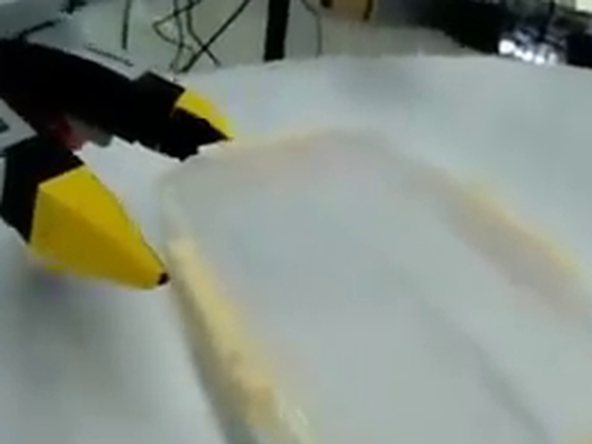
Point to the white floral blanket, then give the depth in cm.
Not visible.
Locate the container and estimate the distance from the camera (cm).
<395, 326>, 21.1 cm
